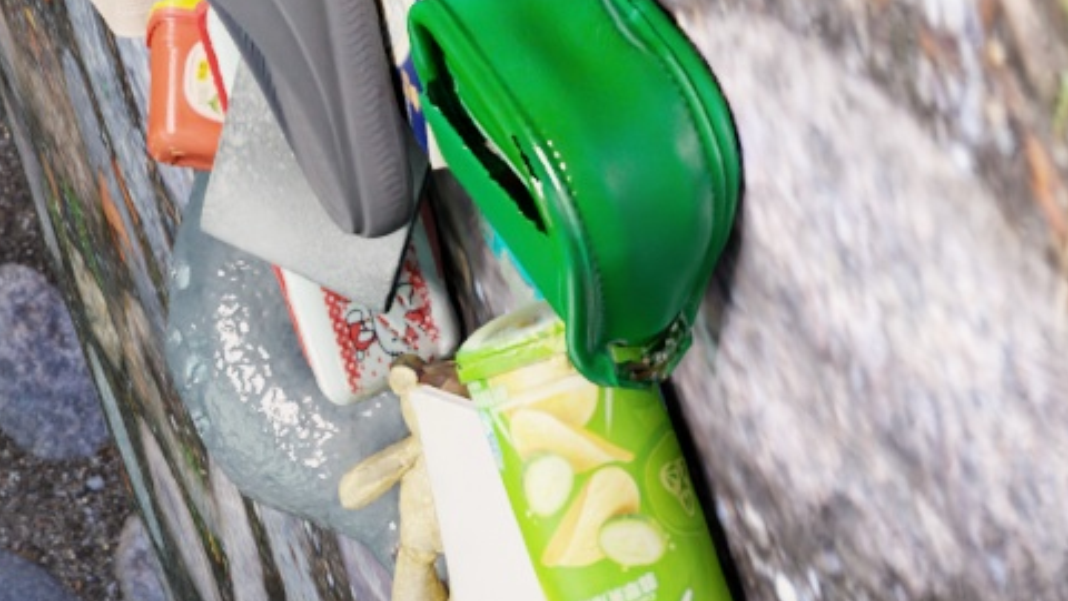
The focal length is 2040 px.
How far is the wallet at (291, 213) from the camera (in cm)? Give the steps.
Opposite edges: (217, 144), (408, 234)
Physical span ≈ 9.2 cm
Apparent span = √((408 - 217)² + (234 - 144)²) = 211 px
Depth = focal length · physical span / apparent span = 2040 · 9.2 / 211 = 88.9 cm
